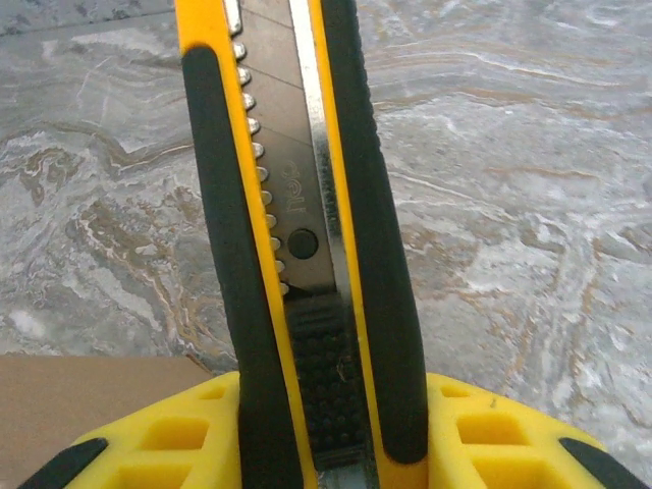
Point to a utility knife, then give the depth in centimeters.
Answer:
(296, 234), 7.3 centimeters

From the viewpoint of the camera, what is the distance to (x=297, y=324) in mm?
73

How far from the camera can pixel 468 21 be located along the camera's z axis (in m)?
0.29

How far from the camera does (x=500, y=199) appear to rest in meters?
0.25

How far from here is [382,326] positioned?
0.07 m

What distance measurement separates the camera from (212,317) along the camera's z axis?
25.6 centimetres

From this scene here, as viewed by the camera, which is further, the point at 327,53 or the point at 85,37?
the point at 85,37

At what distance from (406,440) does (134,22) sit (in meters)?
0.40

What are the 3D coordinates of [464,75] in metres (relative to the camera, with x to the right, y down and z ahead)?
(0.096, -0.119, 0.278)

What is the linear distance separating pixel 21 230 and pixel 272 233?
0.32 metres

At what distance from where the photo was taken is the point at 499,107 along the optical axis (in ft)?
0.88

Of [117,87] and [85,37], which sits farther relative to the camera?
[85,37]

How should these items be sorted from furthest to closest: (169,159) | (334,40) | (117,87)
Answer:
1. (117,87)
2. (169,159)
3. (334,40)

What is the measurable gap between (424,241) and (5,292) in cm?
29.8

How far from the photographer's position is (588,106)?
257 mm

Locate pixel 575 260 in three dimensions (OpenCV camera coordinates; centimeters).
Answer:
(14.5, 0.9, 23.1)

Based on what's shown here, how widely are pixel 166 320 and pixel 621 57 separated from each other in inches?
13.75

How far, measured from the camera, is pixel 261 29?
69 millimetres
